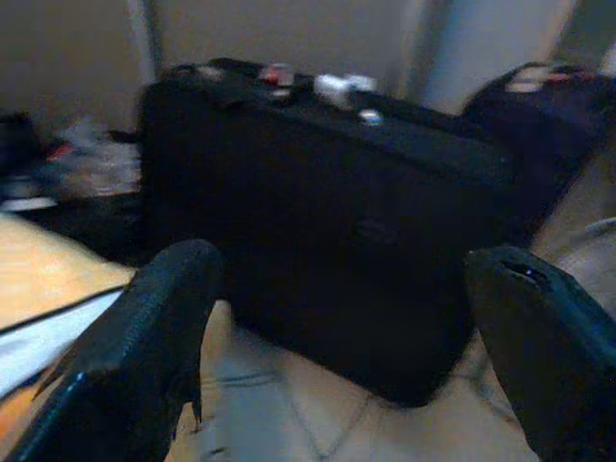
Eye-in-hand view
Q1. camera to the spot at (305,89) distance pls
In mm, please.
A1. ~689 mm

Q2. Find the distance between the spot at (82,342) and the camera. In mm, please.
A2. ~61 mm

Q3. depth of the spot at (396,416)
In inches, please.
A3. ~33.7 in

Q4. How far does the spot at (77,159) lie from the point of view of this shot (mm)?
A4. ~944 mm

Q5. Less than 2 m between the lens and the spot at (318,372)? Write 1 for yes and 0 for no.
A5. 1

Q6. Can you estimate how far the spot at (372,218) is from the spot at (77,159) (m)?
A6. ~0.759 m

